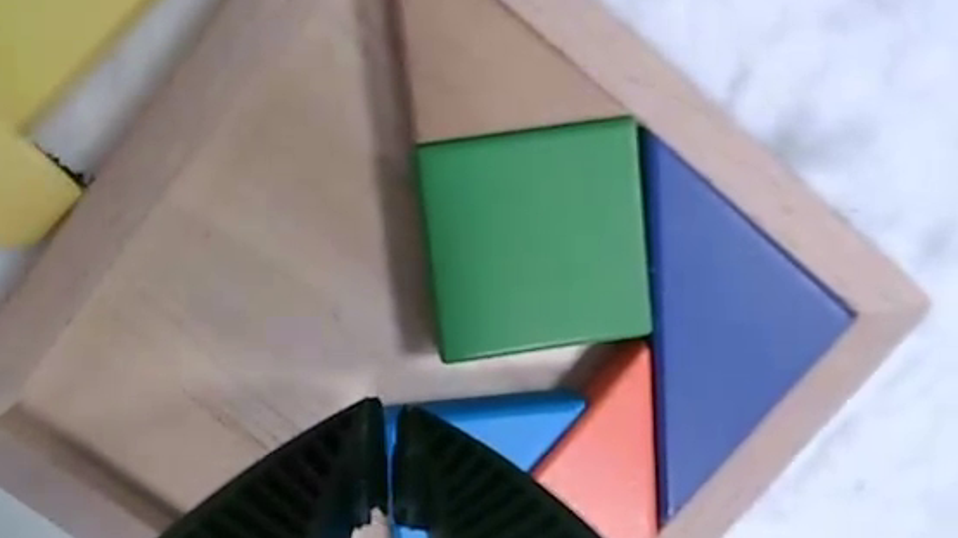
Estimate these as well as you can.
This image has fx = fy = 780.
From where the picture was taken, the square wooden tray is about 4.9 inches away.
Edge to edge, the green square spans 1.4 inches.
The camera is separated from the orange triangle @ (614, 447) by 5.1 inches.
